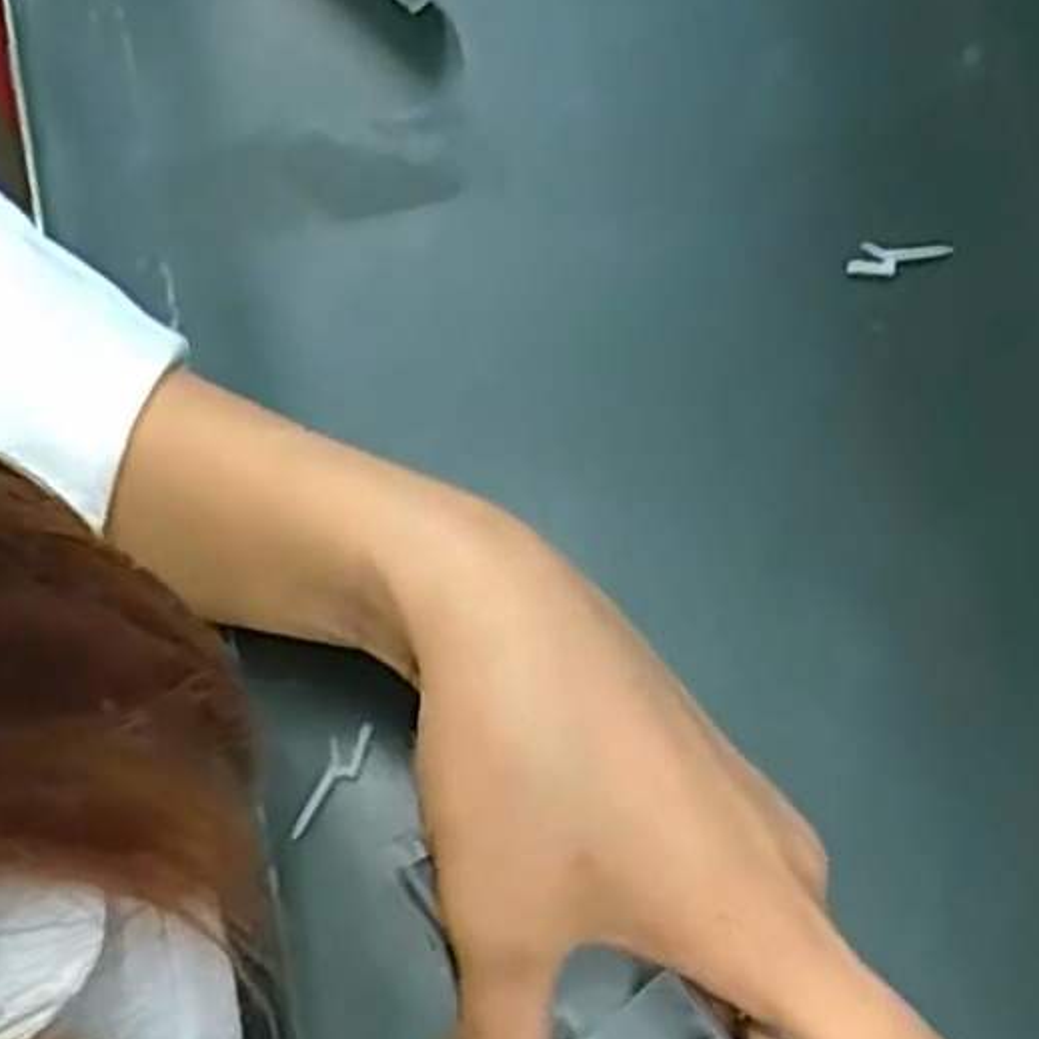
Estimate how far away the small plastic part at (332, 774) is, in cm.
30.3
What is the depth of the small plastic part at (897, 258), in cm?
35.9
